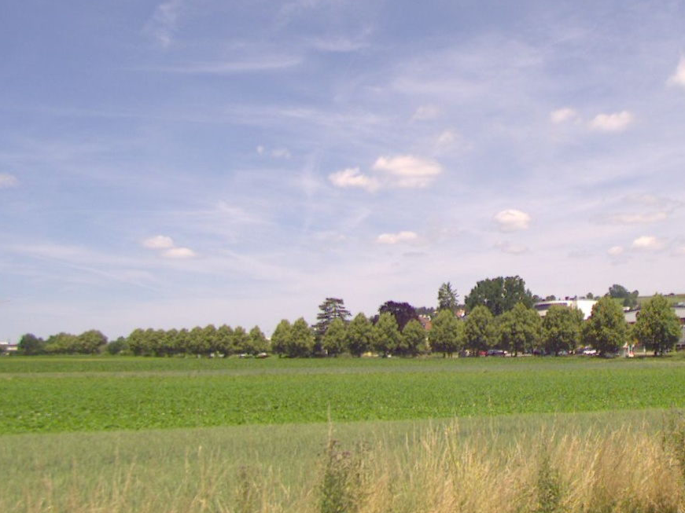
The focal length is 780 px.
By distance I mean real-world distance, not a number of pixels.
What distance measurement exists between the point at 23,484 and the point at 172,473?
6.20 ft

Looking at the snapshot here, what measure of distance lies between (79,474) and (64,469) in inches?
42.2

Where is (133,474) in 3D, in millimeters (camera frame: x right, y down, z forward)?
(-2741, 2826, 10752)

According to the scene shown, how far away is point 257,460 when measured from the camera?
1169 centimetres

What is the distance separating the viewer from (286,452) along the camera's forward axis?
13.4 meters

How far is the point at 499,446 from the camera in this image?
1230 centimetres

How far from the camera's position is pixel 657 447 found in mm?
7438

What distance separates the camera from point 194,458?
12.7 metres

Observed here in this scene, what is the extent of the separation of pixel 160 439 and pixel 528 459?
8.61 meters

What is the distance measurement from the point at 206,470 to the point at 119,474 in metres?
1.13

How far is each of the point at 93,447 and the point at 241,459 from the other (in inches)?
177

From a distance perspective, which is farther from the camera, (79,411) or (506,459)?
(79,411)

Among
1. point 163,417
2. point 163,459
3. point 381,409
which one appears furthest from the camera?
point 381,409

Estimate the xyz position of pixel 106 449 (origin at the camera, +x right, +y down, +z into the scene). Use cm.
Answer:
(-389, 315, 1362)

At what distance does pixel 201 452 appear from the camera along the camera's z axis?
13.3 m

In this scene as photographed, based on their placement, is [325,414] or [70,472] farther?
[325,414]

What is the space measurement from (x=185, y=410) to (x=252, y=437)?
1199 cm

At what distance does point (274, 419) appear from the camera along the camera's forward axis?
23519mm

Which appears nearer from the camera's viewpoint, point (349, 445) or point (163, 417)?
point (349, 445)

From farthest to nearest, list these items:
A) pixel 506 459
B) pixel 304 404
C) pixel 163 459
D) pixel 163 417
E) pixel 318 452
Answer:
pixel 304 404 → pixel 163 417 → pixel 318 452 → pixel 163 459 → pixel 506 459

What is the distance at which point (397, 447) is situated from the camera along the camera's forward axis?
13.1 m

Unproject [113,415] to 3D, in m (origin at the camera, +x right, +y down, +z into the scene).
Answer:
(-6.55, 4.55, 23.75)

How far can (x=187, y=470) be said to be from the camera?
35.6 ft
